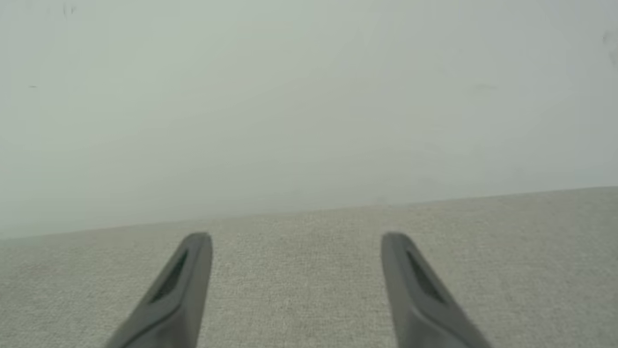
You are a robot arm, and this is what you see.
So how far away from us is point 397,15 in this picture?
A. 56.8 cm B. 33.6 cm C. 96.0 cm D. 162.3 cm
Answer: A
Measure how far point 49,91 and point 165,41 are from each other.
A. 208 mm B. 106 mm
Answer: A
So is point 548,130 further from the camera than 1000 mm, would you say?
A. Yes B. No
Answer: B
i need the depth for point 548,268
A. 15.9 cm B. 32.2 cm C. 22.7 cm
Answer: B
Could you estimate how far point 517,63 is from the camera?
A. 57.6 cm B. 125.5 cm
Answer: A
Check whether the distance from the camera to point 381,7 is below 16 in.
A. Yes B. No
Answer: B
